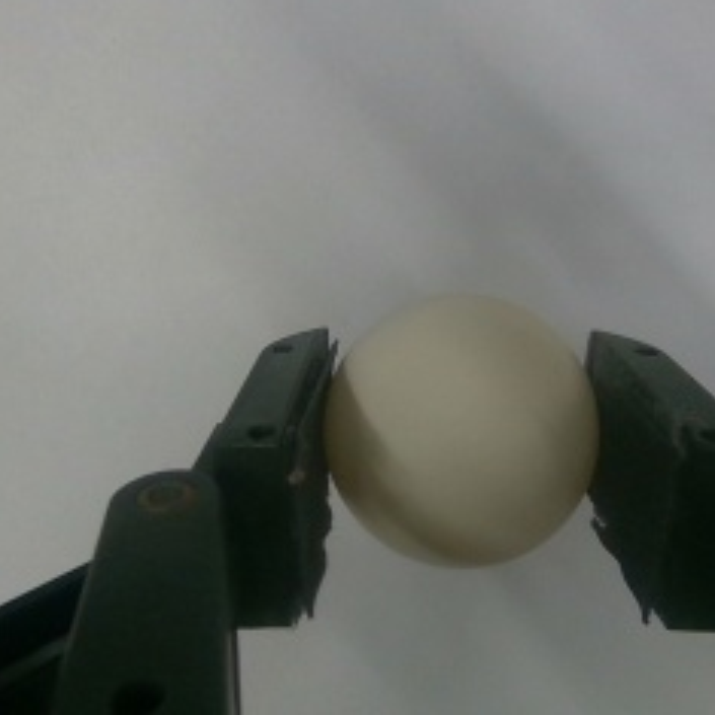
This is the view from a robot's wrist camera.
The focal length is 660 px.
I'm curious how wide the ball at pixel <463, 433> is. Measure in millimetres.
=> ~38 millimetres
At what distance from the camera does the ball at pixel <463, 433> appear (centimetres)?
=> ~8.8 centimetres
